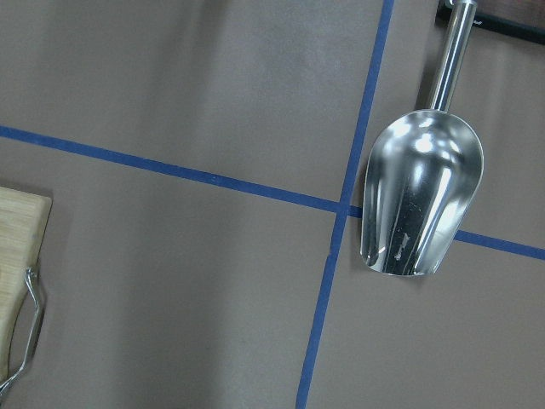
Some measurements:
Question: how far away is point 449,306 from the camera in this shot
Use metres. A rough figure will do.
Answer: about 0.36 metres

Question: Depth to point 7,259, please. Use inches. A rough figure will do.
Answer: about 13 inches

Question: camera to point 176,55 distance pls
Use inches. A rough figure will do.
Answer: about 14 inches

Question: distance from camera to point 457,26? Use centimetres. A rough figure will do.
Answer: about 33 centimetres

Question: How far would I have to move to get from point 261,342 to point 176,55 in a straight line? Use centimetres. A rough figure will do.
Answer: about 27 centimetres

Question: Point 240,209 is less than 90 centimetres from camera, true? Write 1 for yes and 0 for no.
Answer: 1

